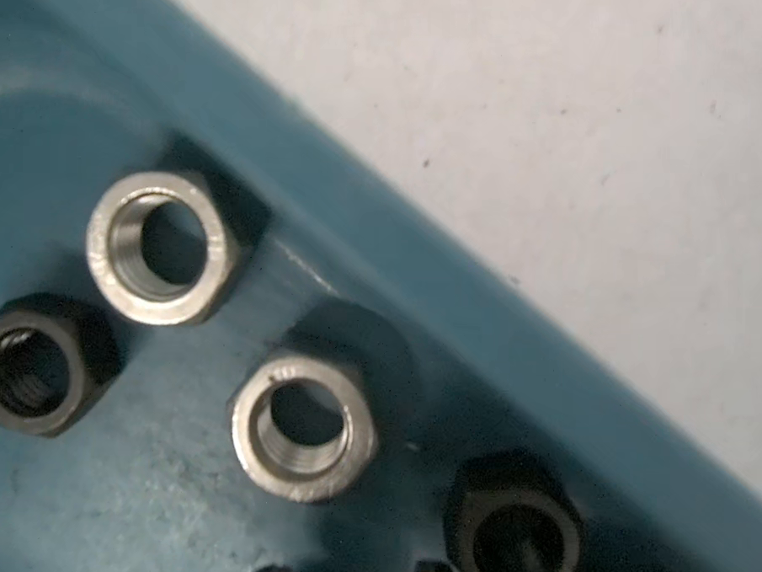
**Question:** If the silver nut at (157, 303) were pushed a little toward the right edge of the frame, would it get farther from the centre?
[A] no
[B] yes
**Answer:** [A]

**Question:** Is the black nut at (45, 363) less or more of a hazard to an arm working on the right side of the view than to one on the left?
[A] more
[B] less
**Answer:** [B]

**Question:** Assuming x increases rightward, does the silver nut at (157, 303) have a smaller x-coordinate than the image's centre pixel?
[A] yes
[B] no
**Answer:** [A]

